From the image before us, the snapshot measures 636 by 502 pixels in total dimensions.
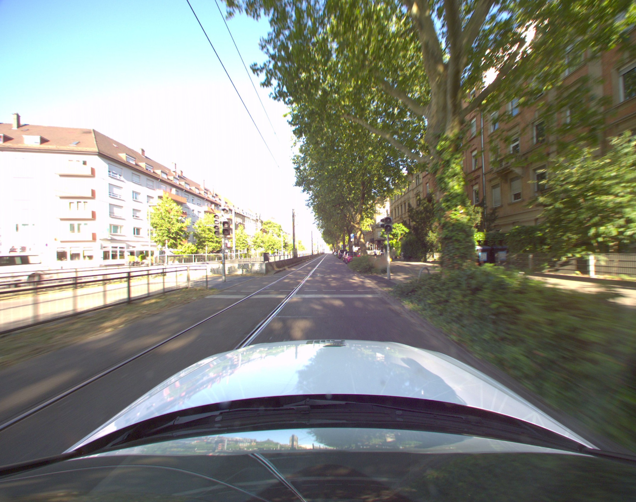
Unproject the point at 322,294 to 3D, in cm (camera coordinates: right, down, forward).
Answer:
(-1, 141, 760)

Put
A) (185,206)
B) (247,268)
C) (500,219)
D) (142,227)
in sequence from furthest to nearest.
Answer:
(185,206), (142,227), (500,219), (247,268)

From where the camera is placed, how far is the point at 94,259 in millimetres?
31828

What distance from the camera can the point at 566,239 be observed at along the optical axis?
10036 mm

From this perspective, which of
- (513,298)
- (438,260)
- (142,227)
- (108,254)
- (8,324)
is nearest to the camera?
(513,298)

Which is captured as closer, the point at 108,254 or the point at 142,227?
the point at 108,254

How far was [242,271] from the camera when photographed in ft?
53.7

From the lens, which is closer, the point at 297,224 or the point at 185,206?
the point at 297,224

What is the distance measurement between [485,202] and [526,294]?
78.5ft

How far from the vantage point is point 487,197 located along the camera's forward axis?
23023mm

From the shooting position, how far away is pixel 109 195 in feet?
111

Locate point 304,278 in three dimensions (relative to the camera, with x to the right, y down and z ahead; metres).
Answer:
(-0.94, 1.53, 12.71)

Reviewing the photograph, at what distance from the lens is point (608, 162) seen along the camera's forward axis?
8122 millimetres

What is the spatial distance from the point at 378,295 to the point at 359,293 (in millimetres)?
647

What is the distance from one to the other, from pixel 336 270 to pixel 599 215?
14.1 meters

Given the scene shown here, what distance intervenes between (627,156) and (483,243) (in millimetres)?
9387

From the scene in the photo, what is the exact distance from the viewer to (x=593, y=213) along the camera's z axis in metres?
8.24

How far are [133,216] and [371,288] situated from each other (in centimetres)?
4387

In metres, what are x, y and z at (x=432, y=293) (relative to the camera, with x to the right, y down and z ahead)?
(2.50, 0.99, 5.40)

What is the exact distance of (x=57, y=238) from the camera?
3055 cm

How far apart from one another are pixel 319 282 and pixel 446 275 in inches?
231

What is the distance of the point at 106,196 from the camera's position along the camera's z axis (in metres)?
33.4

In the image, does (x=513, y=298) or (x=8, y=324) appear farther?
(x=8, y=324)
